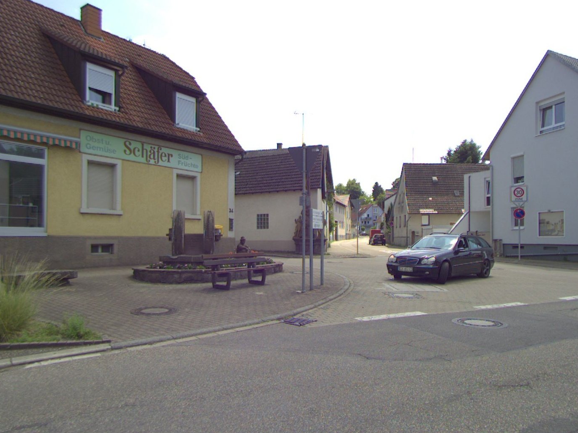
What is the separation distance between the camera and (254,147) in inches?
1950

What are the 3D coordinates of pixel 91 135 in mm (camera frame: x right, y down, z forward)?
(-6495, -2545, 13782)

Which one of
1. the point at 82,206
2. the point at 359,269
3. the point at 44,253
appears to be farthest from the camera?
the point at 359,269

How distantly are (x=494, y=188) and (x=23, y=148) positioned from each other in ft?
84.1

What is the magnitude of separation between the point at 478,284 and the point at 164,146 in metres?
11.8

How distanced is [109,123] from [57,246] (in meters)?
4.22

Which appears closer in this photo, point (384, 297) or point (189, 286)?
point (384, 297)

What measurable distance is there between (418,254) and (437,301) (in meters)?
3.78

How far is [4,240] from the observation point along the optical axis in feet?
38.4

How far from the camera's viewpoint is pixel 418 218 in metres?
45.7

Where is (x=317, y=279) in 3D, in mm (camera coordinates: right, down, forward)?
(747, 1587, 10871)

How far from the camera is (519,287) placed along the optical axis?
34.8 feet

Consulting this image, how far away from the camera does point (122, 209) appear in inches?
574

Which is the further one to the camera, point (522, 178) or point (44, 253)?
point (522, 178)

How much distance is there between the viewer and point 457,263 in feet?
41.0

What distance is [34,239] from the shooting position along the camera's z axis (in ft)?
40.3

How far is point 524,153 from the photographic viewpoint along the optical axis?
81.2ft

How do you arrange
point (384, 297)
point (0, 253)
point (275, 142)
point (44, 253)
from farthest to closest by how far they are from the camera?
point (275, 142) → point (44, 253) → point (0, 253) → point (384, 297)

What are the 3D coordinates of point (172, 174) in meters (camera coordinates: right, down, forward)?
(-4.52, -1.54, 16.22)

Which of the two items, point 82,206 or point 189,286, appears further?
point 82,206

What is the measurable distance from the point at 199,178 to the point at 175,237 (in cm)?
604

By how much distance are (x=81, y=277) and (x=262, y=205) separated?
18.0 metres

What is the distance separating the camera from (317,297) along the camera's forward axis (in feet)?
27.4
